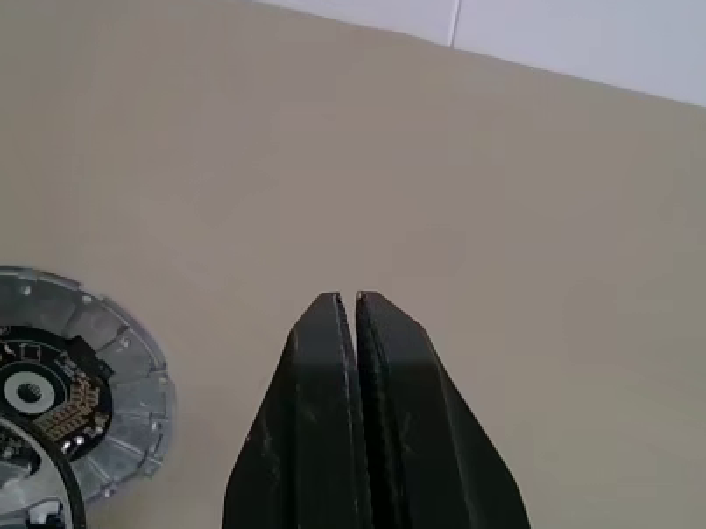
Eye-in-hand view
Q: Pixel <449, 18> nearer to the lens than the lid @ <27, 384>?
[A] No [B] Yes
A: [A]
